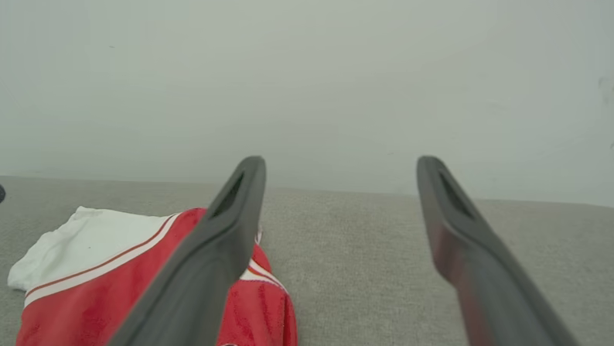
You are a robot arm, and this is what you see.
Q1. How far away does the point at column 170, row 206 sit from the point where this was shot?
A1. 46.2 centimetres

Q2. Quick one: depth of the point at column 213, row 8?
A2. 59.5 centimetres

Q3. Measure how far the point at column 170, row 206 and the point at column 232, row 0 are from each other.
A3. 33.5 centimetres

Q4. what is distance of the point at column 611, row 267 to the camera
A4. 32.4 centimetres

Q5. Quick one: depth of the point at column 192, row 157?
A5. 71.2 centimetres

Q6. What depth does the camera see the point at column 232, row 0 at?
A6. 58.3 centimetres

